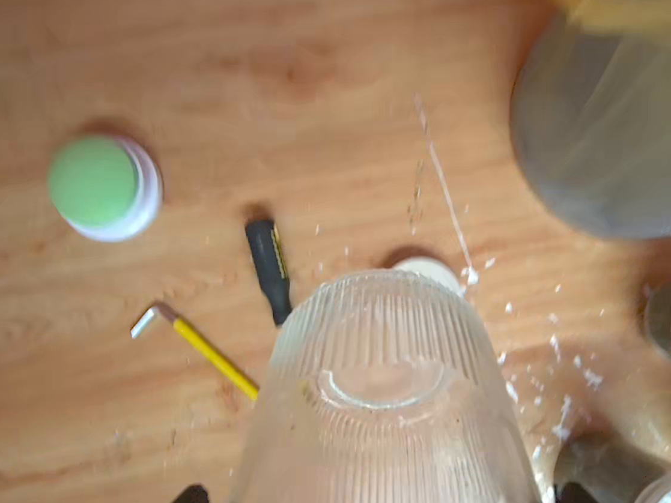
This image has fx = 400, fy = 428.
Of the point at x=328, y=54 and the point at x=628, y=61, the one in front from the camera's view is the point at x=628, y=61.
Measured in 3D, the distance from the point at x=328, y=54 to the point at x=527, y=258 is 26.3 centimeters.
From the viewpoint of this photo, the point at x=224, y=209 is 39.2 centimeters away.
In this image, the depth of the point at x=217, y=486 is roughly 36.6 centimeters.
